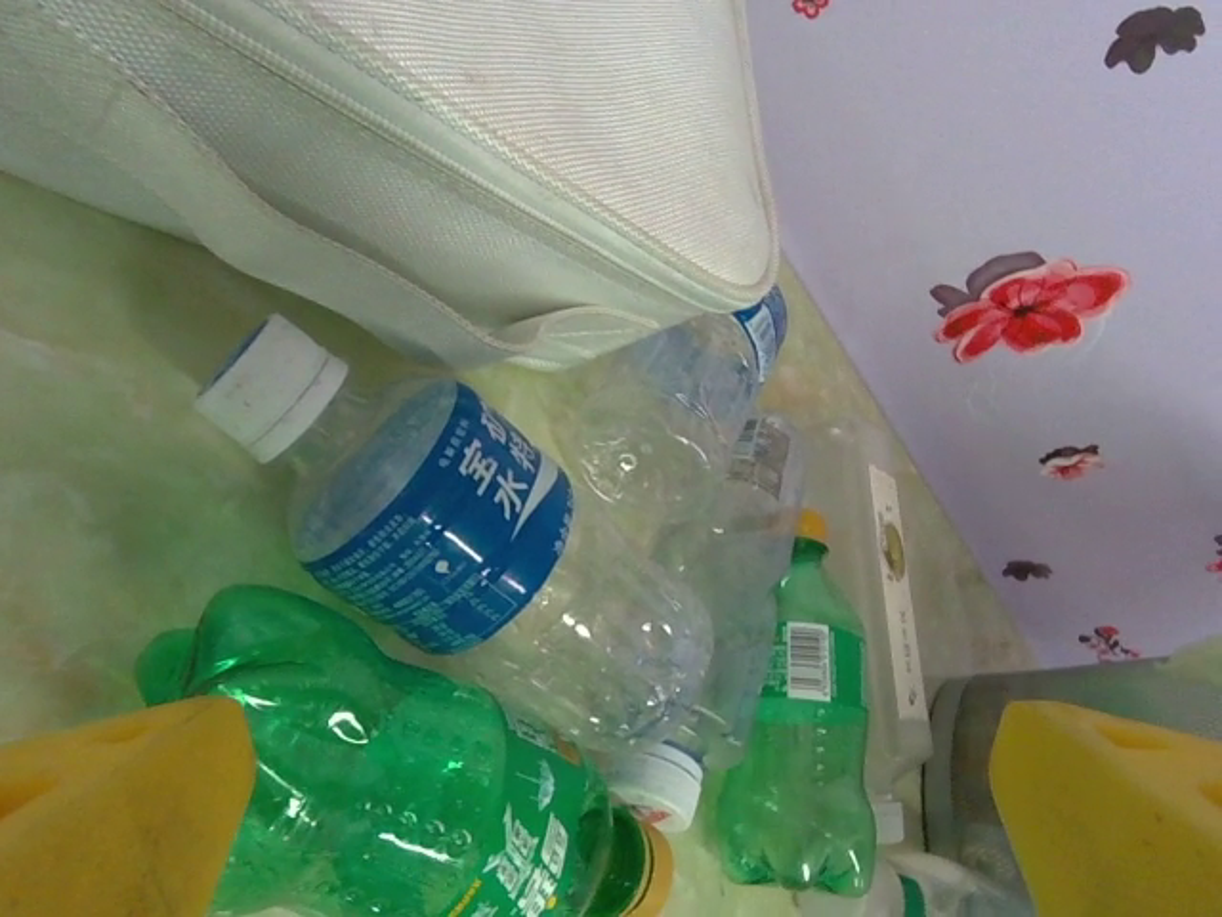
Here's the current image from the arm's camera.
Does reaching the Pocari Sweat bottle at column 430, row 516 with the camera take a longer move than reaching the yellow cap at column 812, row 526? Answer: no
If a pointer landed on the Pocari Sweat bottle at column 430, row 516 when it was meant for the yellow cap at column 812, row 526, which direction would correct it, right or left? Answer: right
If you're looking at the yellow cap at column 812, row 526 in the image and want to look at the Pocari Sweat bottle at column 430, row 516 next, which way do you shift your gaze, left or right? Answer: left
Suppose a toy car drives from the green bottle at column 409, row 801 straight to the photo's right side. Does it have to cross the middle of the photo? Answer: yes
